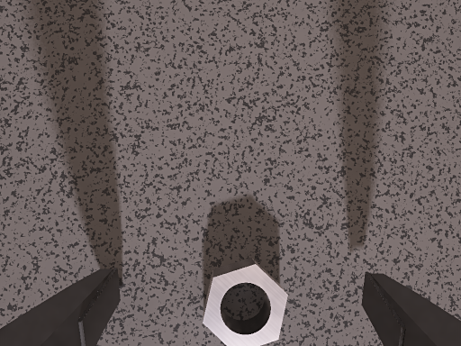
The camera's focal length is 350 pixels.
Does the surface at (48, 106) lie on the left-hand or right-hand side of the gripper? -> Should be left.
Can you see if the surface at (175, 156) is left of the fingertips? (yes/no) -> Yes.
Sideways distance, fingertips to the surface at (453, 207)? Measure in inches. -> From here, 3.3 inches right.
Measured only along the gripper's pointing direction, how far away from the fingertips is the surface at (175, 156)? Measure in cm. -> About 2.1 centimeters.
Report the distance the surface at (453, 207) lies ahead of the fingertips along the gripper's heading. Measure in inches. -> 0.9 inches ahead.
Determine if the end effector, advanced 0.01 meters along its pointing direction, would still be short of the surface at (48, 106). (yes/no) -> Yes.
